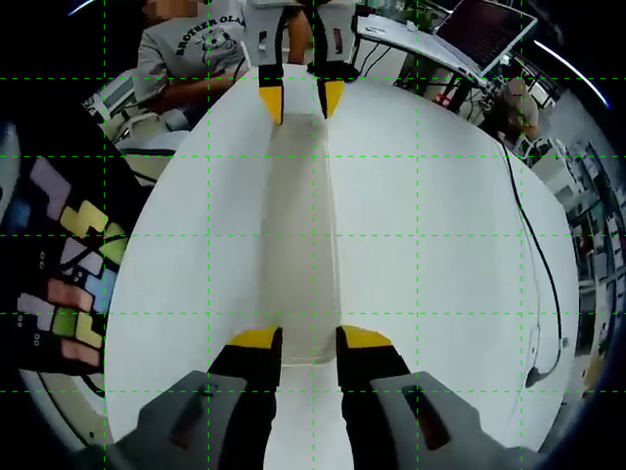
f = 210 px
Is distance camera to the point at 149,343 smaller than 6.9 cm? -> No
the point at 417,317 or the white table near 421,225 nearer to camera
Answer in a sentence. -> Weighing the point at 417,317 against the white table near 421,225 for camera distance, the nearer is the point at 417,317.
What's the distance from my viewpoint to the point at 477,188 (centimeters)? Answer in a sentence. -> The point at 477,188 is at a depth of 23.3 cm.
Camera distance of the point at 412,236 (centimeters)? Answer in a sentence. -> The point at 412,236 has a depth from the camera of 18.8 cm.
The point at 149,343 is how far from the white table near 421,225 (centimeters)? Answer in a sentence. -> Going straight from the white table near 421,225 to the point at 149,343 covers 29.3 cm.
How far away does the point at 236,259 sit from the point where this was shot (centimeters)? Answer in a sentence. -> The distance between the camera and the point at 236,259 comes out to 16.5 cm.
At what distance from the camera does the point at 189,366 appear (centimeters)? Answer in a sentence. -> The point at 189,366 lies at roughly 12.4 cm from the camera.
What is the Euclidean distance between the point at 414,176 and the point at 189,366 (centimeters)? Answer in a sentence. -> The direct distance between the point at 414,176 and the point at 189,366 works out to 30.5 cm.
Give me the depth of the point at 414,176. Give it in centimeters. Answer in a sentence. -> The estimated depth of the point at 414,176 from the camera is 22.0 cm.
